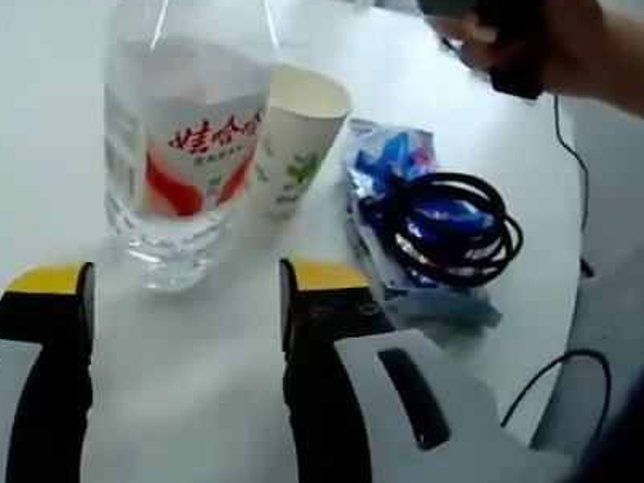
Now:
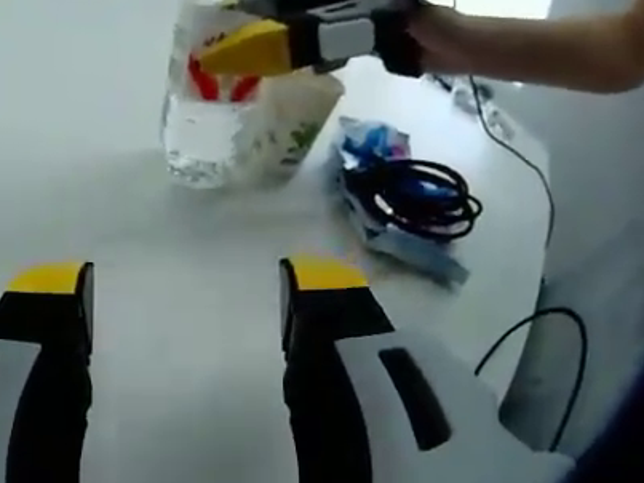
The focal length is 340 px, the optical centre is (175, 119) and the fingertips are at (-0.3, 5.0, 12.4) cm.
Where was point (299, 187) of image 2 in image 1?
[302, 227]
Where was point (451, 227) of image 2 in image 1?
[484, 266]
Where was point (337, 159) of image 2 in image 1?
[348, 182]
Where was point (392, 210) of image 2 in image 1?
[415, 250]
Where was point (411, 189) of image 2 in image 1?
[437, 216]
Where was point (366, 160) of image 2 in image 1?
[384, 182]
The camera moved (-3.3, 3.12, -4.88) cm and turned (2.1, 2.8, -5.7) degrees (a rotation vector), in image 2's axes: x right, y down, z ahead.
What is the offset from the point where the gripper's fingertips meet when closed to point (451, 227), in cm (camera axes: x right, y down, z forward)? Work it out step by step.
Same point in image 1: (484, 266)
Lens distortion: too large to triangulate
Depth ≈ 18.6 cm
Right of the camera ≈ 21.1 cm
Down from the camera ≈ 8.2 cm
From the fingertips = (right, down, depth) − fingertips = (21.1, 8.2, 18.6) − (-0.3, 5.0, 12.4) = (21.4, 3.2, 6.2) cm
Is that point where the fingertips would close? no
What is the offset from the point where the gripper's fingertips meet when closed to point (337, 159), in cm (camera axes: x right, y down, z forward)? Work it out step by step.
Same point in image 1: (348, 182)
Lens distortion: too large to triangulate
Depth ≈ 27.8 cm
Right of the camera ≈ 14.5 cm
Down from the camera ≈ 3.5 cm
From the fingertips = (right, down, depth) − fingertips = (14.5, 3.5, 27.8) − (-0.3, 5.0, 12.4) = (14.8, -1.5, 15.4) cm
Is that point where the fingertips would close? no
